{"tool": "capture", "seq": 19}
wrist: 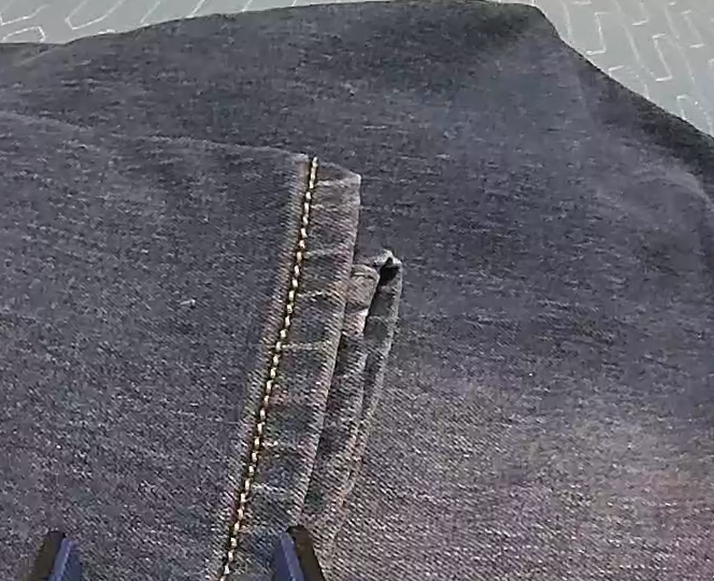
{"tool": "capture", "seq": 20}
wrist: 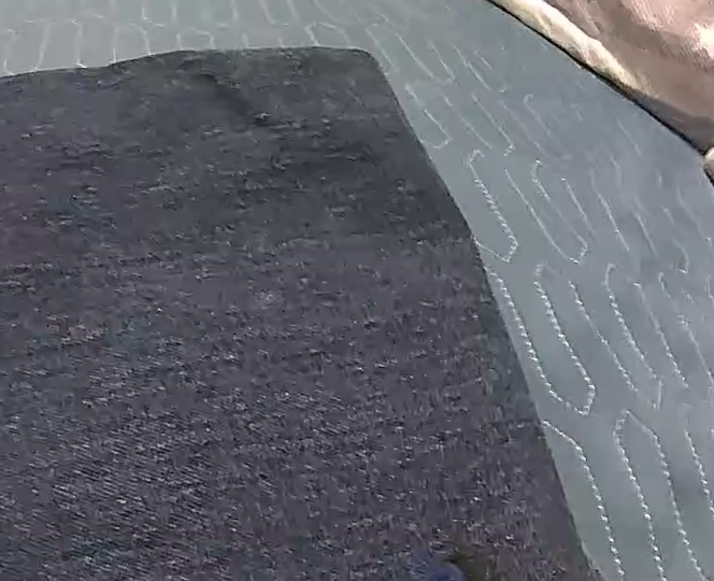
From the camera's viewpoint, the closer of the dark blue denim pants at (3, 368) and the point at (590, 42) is the dark blue denim pants at (3, 368).
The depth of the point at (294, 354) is 6.1 inches.
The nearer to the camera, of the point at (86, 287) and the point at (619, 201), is the point at (86, 287).
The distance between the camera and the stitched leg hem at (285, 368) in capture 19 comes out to 5.1 inches.
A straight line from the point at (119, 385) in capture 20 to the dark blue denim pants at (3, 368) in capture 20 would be 1.1 inches long.
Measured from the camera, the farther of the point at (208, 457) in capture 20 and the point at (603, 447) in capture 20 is the point at (603, 447) in capture 20.
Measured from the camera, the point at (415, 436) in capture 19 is 5.2 inches away.
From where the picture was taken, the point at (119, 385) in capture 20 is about 5.5 inches away.
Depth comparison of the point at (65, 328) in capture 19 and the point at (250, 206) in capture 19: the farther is the point at (250, 206) in capture 19.
